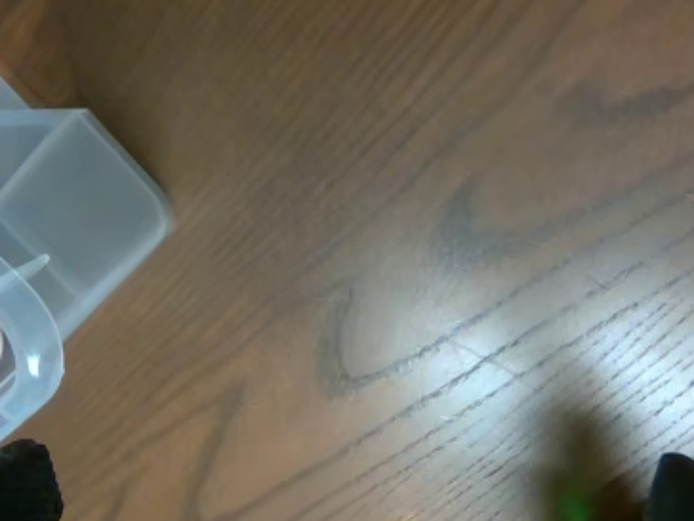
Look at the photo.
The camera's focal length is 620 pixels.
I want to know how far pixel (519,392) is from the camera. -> 11.8 inches
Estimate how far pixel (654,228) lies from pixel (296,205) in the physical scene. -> 6.1 inches
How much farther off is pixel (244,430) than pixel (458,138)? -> 2.8 inches
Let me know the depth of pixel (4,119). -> 11.3 inches
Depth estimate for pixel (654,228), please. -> 10.3 inches
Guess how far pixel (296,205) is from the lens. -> 11.2 inches
